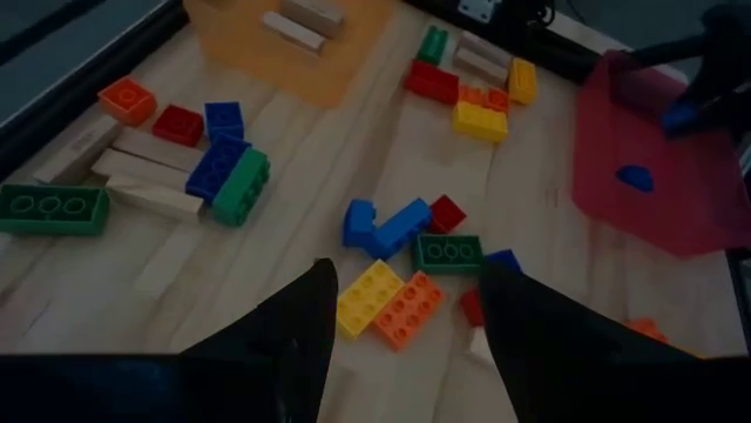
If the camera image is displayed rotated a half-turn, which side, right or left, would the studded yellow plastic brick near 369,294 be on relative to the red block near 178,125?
Left.
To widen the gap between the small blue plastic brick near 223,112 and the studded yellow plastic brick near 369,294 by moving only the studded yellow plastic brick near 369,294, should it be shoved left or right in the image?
Right.
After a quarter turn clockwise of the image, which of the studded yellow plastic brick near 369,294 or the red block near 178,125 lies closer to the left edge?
The studded yellow plastic brick.
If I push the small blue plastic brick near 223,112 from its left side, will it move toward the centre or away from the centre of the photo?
Toward the centre.
